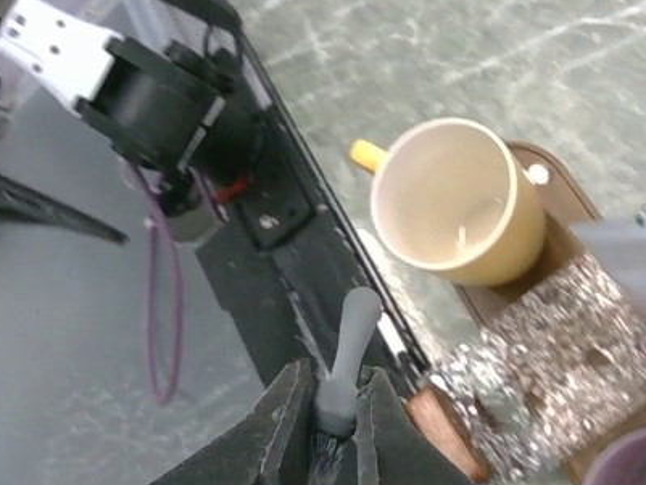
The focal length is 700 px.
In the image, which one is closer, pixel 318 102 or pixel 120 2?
pixel 318 102

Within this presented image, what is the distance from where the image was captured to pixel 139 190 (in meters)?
0.670

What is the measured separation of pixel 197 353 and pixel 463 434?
289mm

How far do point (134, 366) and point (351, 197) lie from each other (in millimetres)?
252

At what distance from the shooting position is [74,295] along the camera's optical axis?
691 mm

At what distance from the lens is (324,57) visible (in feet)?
1.958

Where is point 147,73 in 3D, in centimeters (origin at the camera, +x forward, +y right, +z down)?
(48.7, -11.8, -11.3)

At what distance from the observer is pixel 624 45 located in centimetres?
46.1

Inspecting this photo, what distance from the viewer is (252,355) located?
1.832 feet

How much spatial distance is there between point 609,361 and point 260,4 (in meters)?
0.460

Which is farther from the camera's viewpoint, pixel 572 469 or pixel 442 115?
pixel 442 115

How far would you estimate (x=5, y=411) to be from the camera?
2.328 ft

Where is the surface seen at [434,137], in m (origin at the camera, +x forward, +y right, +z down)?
(0.384, 0.061, -0.057)

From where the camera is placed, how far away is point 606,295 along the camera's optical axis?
0.349m

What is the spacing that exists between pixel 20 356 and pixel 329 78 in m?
0.421

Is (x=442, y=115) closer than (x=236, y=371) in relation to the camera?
Yes

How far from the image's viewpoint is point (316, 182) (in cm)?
57.1
